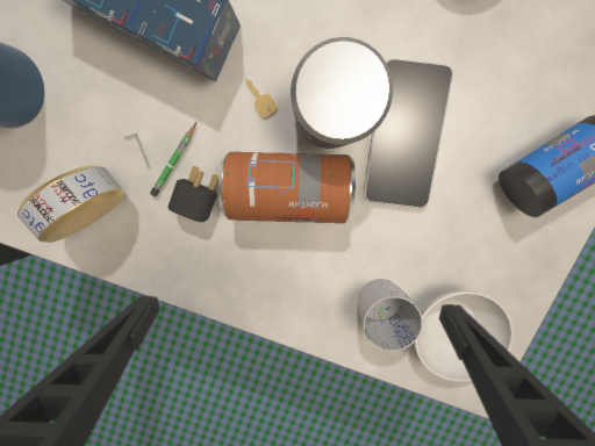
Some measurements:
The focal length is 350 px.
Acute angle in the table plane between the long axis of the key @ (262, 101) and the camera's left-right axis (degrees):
54
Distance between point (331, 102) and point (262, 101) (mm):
125
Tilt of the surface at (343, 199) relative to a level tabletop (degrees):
11
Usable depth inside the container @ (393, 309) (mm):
58
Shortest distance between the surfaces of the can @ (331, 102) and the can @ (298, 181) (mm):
6
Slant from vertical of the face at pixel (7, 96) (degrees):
0
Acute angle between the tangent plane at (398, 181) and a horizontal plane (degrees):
0
